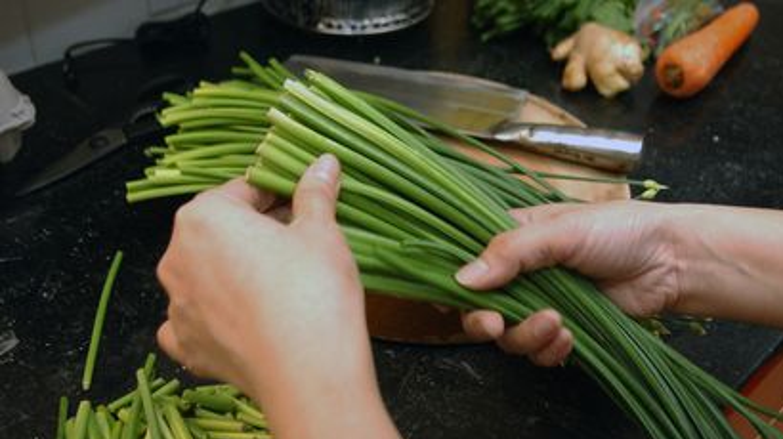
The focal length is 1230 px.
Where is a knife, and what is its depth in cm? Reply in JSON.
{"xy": [480, 109], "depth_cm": 95.3}
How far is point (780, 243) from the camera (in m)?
0.734
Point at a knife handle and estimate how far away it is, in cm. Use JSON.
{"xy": [577, 144], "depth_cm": 90.2}
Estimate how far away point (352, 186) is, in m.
0.712
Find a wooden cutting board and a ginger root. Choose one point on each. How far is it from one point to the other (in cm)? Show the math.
Wooden cutting board: pixel (449, 321), depth ≈ 80.2 cm
Ginger root: pixel (600, 60), depth ≈ 106.0 cm
Difference in the image plane ≈ 24.8 cm
Depth difference = 106.0 − 80.2 = 25.8 cm
Straight-line distance = √(difference in the image plane² + depth difference²) = √(24.8² + 25.8²) = 35.8 cm
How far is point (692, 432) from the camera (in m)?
0.705
